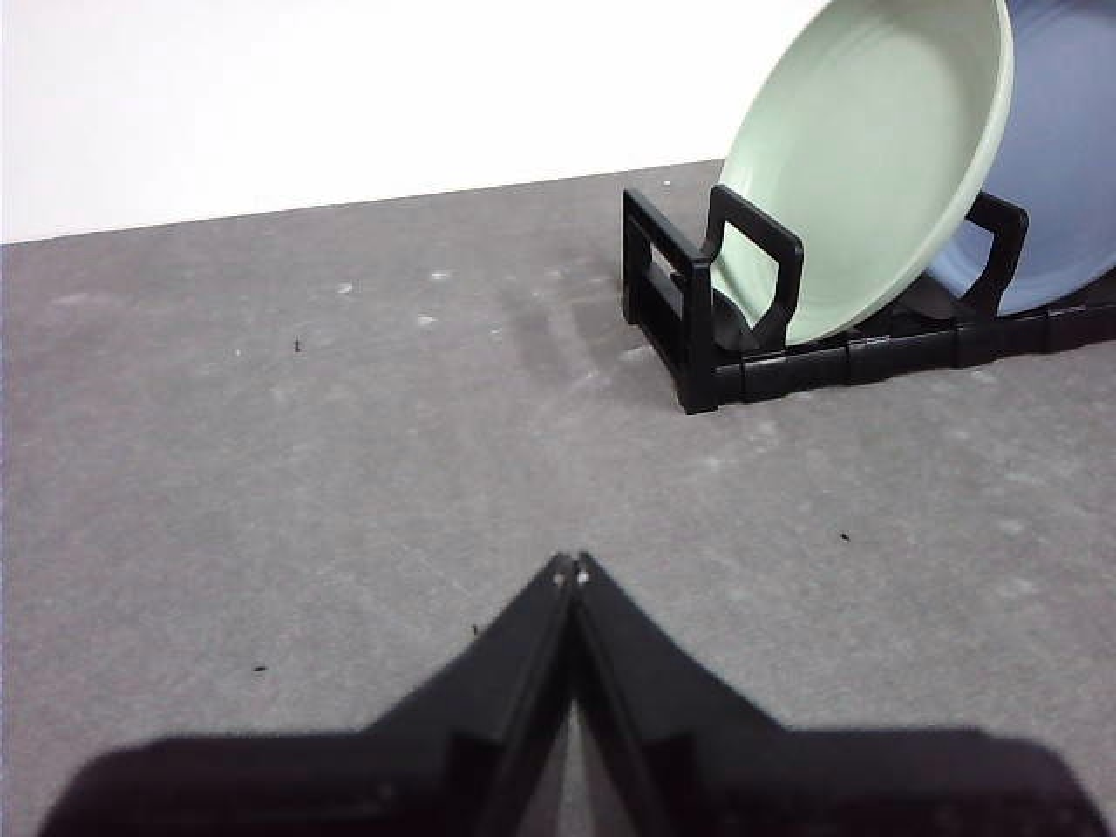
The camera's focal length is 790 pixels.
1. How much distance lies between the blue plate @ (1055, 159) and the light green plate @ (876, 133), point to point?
10.3 centimetres
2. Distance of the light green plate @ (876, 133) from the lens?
40.2 centimetres
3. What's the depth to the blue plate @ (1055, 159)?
41.9 centimetres
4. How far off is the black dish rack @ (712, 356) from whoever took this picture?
37.9 centimetres
